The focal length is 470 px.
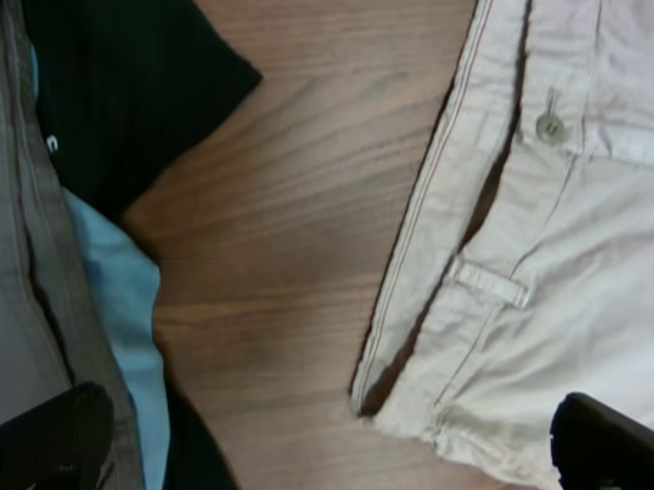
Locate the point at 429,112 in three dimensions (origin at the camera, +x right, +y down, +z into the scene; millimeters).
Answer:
(61, -79, 274)

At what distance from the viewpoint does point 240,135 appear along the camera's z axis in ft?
0.878

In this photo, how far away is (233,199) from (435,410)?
7.48 inches

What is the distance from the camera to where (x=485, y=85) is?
27.4 cm

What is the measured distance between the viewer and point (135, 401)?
0.271 metres

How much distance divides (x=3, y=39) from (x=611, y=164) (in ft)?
1.111

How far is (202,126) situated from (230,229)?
6.1 cm

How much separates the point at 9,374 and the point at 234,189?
15.1 centimetres

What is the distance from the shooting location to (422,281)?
293 mm

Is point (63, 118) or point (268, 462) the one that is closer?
point (63, 118)

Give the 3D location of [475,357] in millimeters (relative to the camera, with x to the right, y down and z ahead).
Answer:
(98, 74, 305)

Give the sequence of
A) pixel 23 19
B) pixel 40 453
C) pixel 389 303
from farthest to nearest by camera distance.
1. pixel 389 303
2. pixel 23 19
3. pixel 40 453

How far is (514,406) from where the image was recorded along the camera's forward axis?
0.314 metres

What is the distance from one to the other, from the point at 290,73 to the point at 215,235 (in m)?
0.103

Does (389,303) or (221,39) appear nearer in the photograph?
(221,39)

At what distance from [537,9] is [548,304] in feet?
0.597

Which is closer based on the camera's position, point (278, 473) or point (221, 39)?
point (221, 39)

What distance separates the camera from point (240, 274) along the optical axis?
28.3 cm

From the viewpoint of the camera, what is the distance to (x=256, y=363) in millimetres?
294

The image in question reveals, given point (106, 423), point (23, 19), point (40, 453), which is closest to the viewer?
point (40, 453)

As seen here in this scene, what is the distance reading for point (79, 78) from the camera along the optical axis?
0.243 metres

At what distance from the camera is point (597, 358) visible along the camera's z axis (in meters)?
0.313

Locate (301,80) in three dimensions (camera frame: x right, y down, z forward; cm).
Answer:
(-1.4, -9.3, 26.5)
